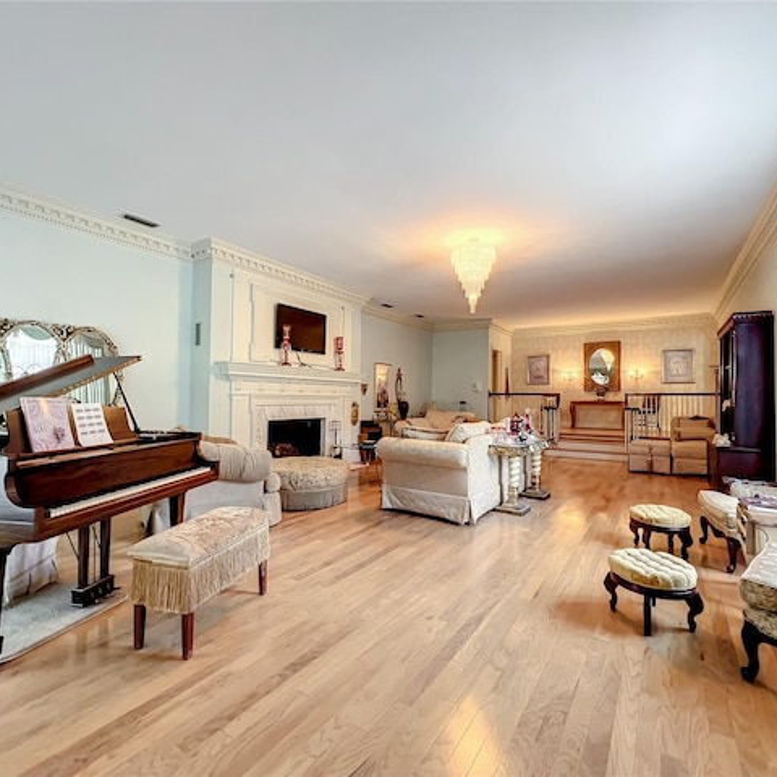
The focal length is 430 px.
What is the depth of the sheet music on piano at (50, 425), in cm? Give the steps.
Edges: (47, 397), (47, 452)
Real size ≈ 26.6 cm
Size in the image = 452 − 397 = 55 px
Depth = focal length × real size ÷ size in the image = 430 × 26.6 ÷ 55 = 208.0 cm
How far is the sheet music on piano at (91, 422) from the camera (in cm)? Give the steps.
Edges: (85, 402), (95, 446)
Real size ≈ 24.2 cm
Size in the image = √((95 − 85)² + (446 − 402)²) = 45 px
Depth = focal length × real size ÷ size in the image = 430 × 24.2 ÷ 45 = 231.2 cm
